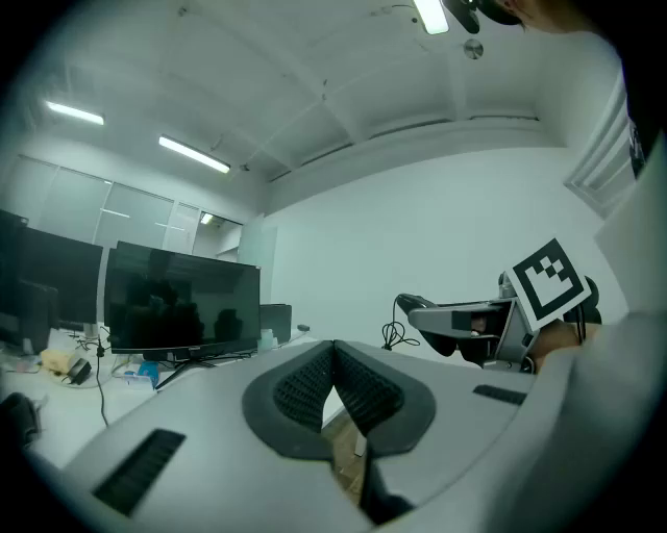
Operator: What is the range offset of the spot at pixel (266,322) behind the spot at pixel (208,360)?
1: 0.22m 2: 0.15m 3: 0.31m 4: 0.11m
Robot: 3
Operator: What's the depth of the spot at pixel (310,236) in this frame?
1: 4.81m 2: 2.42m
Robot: 2
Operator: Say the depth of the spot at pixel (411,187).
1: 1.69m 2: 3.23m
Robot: 1
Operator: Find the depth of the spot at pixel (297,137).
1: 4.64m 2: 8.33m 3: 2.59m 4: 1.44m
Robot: 3
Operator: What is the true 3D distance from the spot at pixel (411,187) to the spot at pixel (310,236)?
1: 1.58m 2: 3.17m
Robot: 1
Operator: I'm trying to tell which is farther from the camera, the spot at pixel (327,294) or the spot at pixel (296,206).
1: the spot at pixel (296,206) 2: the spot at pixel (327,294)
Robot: 1
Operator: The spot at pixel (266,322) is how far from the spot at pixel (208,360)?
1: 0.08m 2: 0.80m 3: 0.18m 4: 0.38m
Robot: 4
